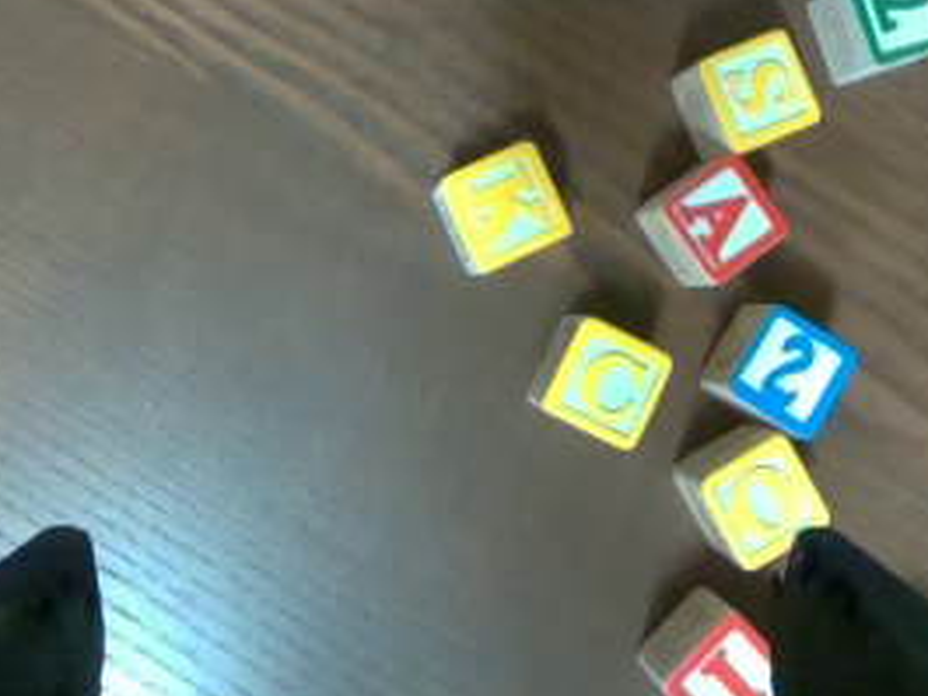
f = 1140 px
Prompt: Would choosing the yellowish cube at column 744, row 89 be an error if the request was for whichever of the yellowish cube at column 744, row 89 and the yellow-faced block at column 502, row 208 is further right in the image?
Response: no

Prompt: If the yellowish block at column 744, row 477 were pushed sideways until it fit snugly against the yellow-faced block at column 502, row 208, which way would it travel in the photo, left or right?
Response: left

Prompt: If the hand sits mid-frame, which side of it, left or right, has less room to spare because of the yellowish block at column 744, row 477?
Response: right

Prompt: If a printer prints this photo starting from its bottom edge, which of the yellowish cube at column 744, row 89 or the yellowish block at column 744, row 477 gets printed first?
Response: the yellowish block

